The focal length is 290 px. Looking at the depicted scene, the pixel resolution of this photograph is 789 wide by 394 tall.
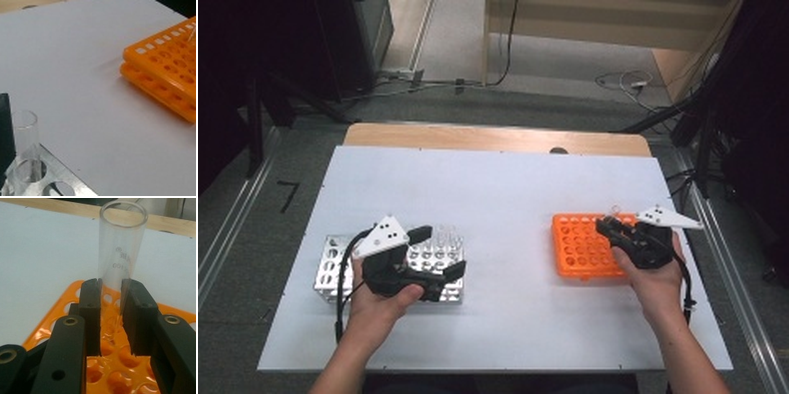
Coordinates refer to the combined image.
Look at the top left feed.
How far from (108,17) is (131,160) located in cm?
30.9

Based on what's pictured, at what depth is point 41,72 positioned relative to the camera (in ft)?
1.208

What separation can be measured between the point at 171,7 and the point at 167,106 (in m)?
1.053

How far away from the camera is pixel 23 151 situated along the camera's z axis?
0.162 metres

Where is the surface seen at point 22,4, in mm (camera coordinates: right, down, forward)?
(-138, -171, 542)

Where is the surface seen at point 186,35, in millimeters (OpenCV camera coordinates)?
(129, -92, 416)

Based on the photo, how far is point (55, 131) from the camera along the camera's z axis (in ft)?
0.987

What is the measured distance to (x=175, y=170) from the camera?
290 millimetres

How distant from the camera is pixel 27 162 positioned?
0.173 m

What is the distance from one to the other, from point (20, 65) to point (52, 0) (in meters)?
0.260

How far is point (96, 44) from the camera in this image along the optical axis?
44.3 centimetres

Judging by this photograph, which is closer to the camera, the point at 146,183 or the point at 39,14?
the point at 146,183

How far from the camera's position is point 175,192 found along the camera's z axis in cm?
26.9

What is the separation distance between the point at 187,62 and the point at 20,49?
220 mm

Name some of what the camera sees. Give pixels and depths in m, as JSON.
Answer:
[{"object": "orange rack", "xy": [183, 73], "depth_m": 0.336}]

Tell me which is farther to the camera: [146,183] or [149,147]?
[149,147]

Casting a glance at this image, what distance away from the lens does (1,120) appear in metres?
0.086

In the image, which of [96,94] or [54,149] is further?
[96,94]
